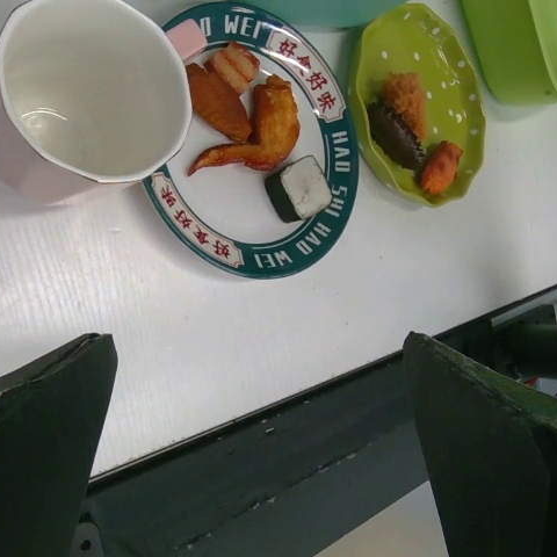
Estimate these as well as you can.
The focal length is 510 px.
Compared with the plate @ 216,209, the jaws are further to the right in the image.
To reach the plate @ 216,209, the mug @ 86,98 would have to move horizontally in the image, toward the right.
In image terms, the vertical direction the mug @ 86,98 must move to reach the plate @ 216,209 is down.
